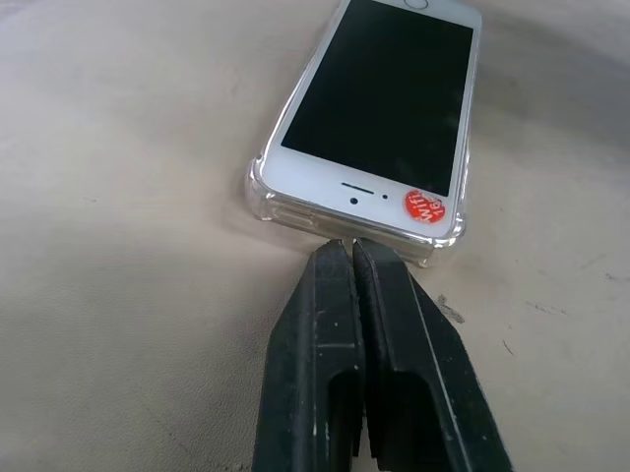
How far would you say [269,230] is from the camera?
108mm

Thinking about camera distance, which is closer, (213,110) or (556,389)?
(556,389)

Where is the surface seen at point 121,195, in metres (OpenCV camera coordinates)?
(-0.053, -0.012, 0.105)

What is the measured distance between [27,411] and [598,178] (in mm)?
177

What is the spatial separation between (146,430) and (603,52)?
237 millimetres

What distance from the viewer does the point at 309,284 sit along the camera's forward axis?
73mm

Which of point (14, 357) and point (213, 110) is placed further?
point (213, 110)

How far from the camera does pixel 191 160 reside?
11.5cm

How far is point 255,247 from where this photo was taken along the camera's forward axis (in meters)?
0.10

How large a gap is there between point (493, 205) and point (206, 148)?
91 millimetres

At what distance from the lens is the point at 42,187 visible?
4.06 inches

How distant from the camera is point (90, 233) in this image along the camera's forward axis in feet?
0.32

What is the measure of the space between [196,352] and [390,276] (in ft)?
0.15

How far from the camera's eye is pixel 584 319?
0.10m

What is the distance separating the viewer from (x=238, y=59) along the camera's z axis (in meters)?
0.14

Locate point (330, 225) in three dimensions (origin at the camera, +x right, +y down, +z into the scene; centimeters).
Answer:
(0.4, -0.3, 10.5)

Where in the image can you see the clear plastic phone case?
(258, 186)
